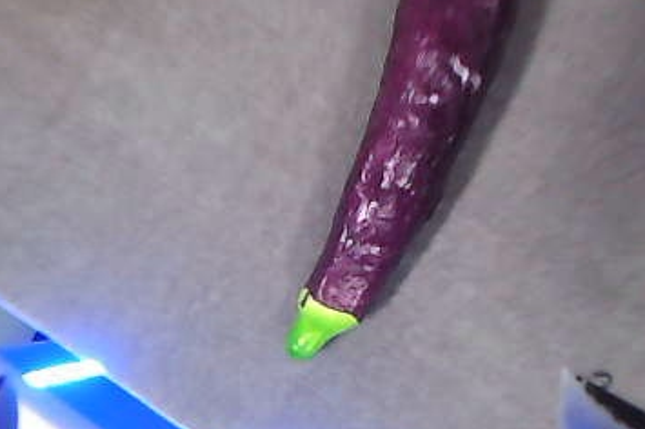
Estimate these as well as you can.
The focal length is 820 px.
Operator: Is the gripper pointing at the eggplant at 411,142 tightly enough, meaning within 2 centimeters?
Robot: no
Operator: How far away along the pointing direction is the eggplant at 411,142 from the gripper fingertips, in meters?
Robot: 0.160 meters
